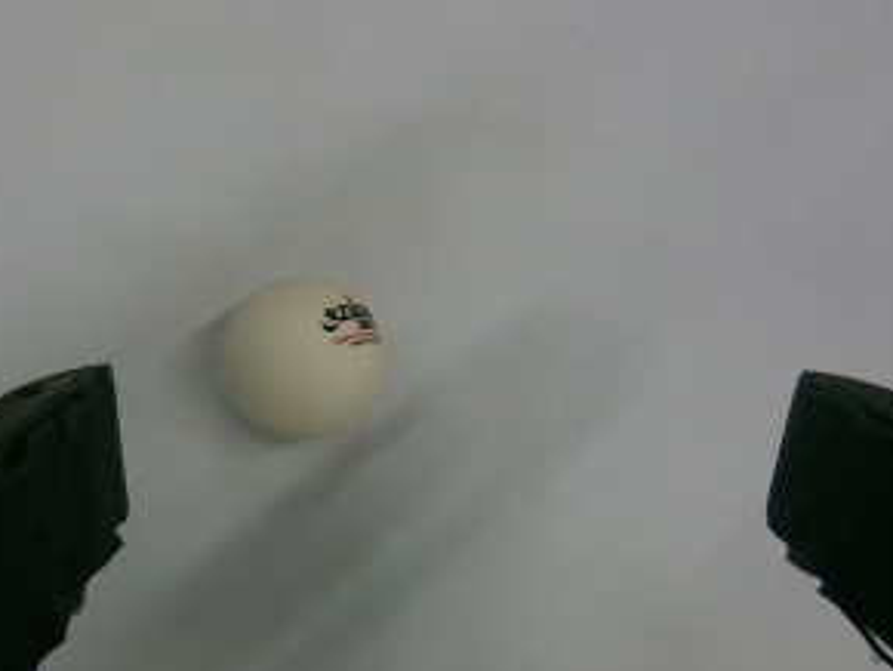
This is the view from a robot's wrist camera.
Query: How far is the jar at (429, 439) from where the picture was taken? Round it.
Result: The camera can't see the jar from here.
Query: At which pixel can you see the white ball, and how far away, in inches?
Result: (300, 361), 6 inches
